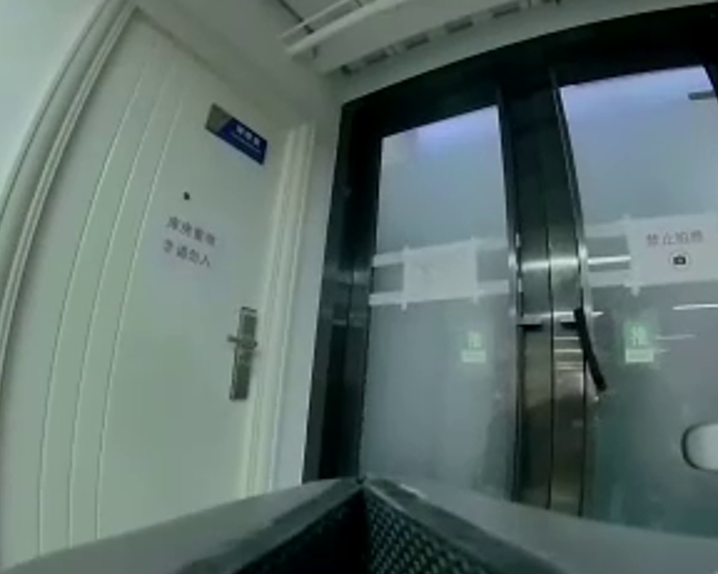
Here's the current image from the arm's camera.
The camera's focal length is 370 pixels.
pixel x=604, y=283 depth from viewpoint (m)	1.1
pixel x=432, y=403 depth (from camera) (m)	1.4
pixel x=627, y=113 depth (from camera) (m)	1.2
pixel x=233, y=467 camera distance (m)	1.2
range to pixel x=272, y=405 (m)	1.3
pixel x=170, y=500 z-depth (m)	1.0
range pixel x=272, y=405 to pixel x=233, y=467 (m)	0.3
